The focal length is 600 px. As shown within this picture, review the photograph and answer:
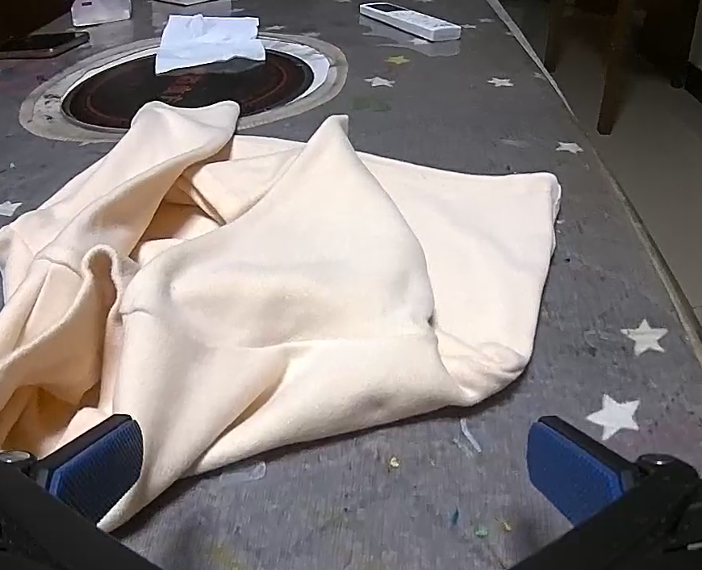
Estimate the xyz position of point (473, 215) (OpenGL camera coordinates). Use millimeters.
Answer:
(65, 36, -313)

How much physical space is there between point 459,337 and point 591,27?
393.7cm

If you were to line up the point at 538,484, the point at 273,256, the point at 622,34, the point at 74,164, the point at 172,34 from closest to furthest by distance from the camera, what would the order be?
1. the point at 538,484
2. the point at 273,256
3. the point at 74,164
4. the point at 172,34
5. the point at 622,34

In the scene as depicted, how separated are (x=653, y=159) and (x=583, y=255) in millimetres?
1956

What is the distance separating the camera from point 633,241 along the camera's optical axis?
1.041 ft

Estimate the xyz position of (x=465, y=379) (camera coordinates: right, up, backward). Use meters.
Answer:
(0.042, -0.034, -0.213)

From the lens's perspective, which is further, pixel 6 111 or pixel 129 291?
pixel 6 111

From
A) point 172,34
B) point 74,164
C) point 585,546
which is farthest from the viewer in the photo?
point 172,34

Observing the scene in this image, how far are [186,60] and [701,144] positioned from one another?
87.61 inches

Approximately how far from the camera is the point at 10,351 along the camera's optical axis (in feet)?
0.63

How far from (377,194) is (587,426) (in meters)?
0.14

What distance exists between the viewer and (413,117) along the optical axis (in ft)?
1.45

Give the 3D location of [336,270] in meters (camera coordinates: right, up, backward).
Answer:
(-0.006, 0.006, -0.238)

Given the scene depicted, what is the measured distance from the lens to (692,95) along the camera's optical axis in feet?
8.34

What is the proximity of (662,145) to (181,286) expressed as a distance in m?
2.28

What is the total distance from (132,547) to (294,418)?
71 millimetres

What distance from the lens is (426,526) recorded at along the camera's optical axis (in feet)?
0.60

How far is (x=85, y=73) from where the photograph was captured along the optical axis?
0.56 meters

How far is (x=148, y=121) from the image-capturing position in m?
0.38

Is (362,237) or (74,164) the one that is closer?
(362,237)

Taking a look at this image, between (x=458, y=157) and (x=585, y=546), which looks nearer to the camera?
(x=585, y=546)

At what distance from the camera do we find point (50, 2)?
3361mm

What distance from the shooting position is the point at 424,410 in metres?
0.21
